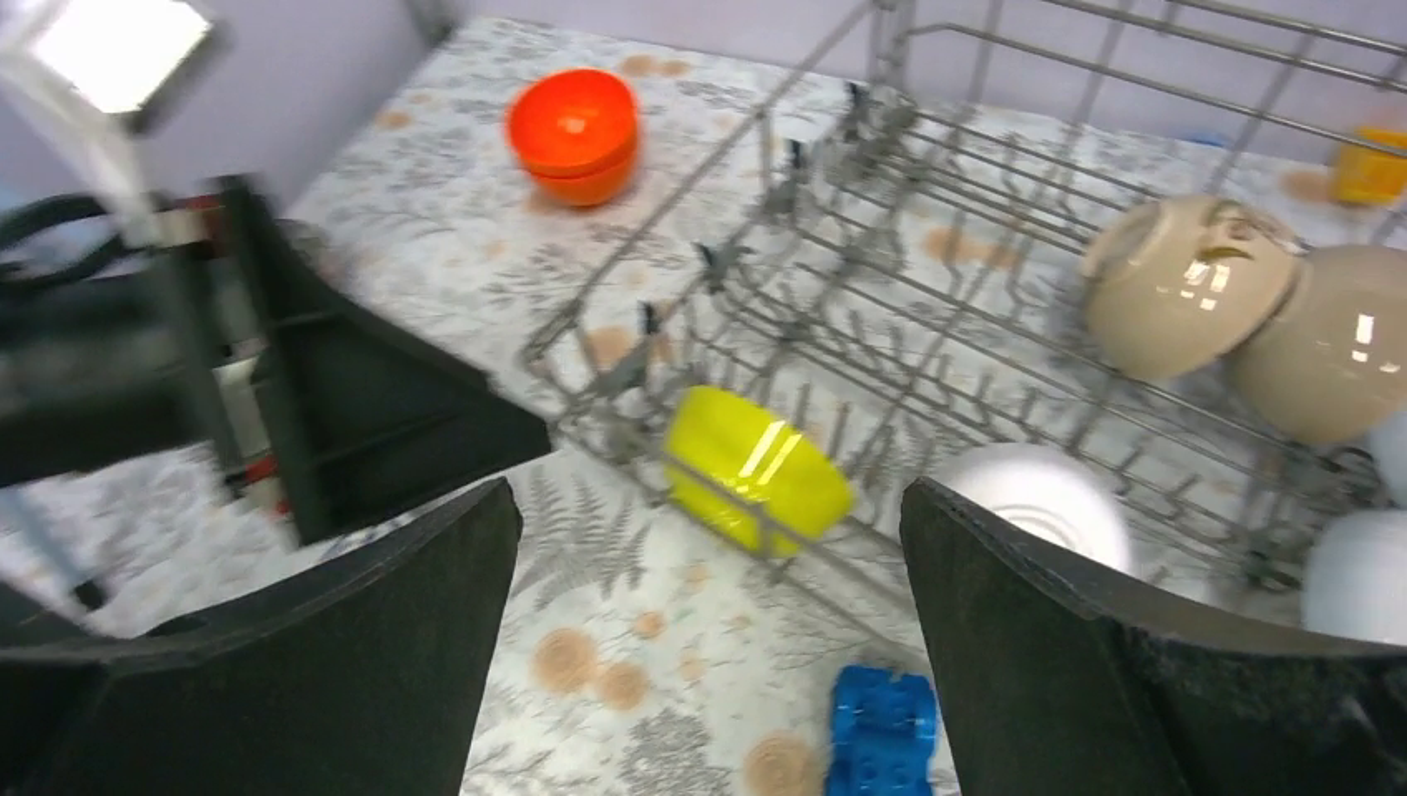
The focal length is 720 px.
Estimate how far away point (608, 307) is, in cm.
58.6
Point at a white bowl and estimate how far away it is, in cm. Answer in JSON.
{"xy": [1017, 480], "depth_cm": 34.5}
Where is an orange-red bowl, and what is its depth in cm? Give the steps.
Pixel: (573, 116)
Endpoints: (506, 123), (637, 123)
Size in the image = 637 − 506 = 131 px
True size ≈ 10.9 cm
Depth = focal length × true size / size in the image = 720 × 10.9 / 131 = 59.9 cm
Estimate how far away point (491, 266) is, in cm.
62.3
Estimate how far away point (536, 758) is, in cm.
42.1
